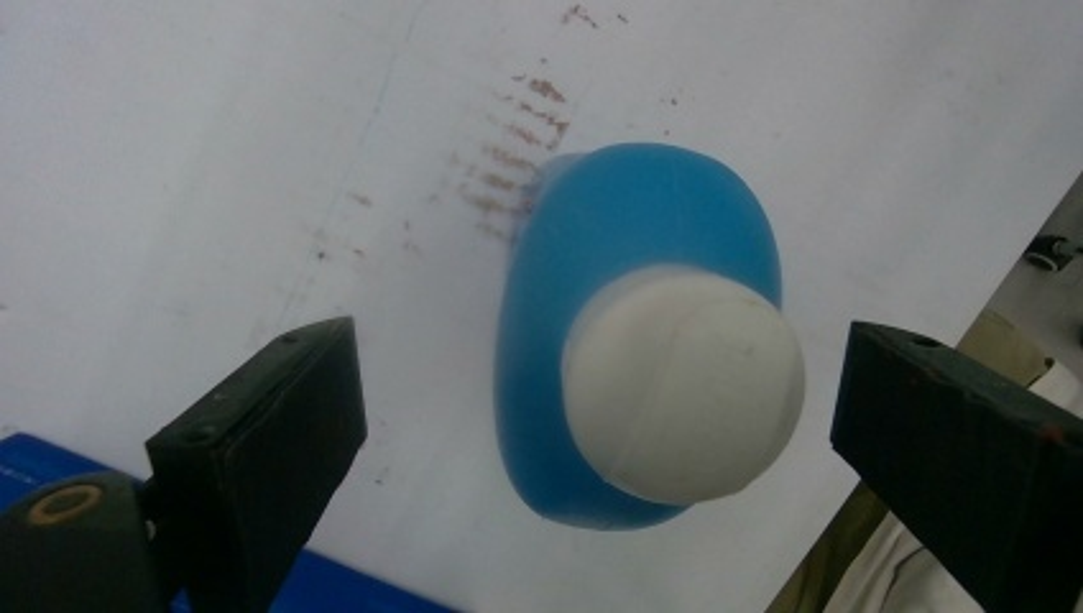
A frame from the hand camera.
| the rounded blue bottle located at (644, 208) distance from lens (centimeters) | 9.0 |
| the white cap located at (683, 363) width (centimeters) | 3.1 |
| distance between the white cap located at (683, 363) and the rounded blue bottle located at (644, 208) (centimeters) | 3.4 |
